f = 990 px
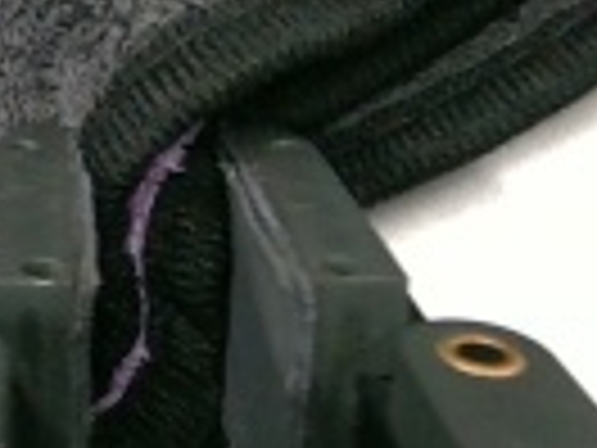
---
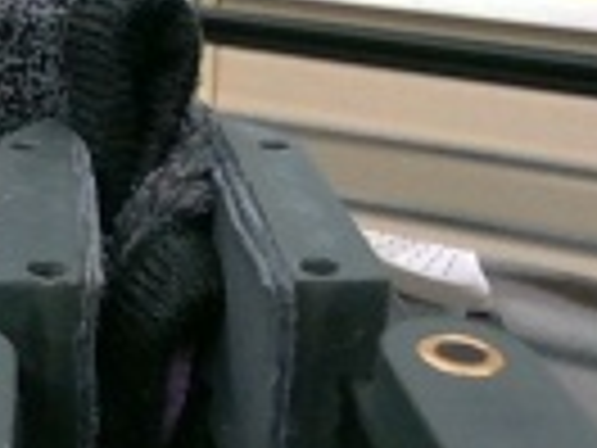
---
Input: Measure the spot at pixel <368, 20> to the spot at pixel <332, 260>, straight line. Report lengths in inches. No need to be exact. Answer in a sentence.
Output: They're about 53 inches apart.
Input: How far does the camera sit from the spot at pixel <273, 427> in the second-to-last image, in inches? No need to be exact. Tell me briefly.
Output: Roughly 3 inches.
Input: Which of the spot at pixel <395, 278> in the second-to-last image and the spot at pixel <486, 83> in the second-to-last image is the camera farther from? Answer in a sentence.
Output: The spot at pixel <486, 83> in the second-to-last image is the more distant one.
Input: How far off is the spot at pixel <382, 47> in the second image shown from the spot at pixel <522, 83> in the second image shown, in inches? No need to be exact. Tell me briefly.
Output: Looks like 6 inches.
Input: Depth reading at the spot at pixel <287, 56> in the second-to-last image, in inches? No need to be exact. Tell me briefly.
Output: Close to 3 inches.
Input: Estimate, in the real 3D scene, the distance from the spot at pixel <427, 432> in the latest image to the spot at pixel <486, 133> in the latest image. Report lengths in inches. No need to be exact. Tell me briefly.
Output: About 57 inches, straight-line.
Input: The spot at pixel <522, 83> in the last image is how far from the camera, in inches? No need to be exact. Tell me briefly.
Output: Around 43 inches.
